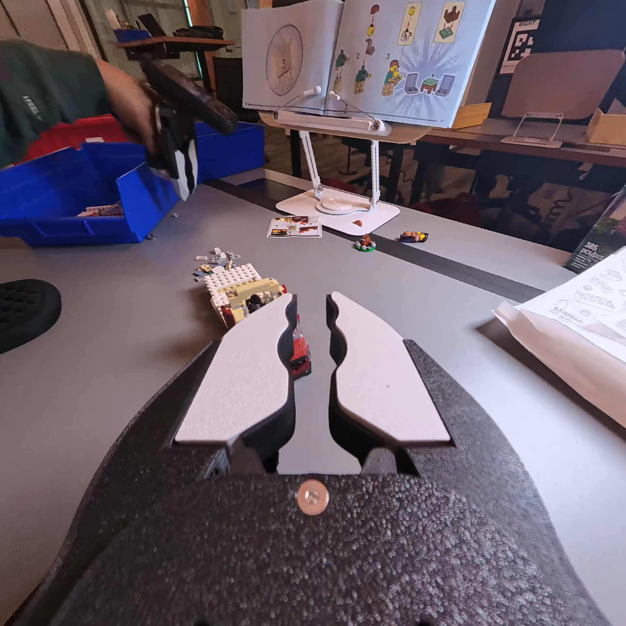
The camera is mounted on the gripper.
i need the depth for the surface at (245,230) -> 48.3 cm
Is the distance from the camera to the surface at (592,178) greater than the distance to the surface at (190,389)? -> Yes
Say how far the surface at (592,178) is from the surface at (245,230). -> 151.2 cm
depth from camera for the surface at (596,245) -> 34.7 cm
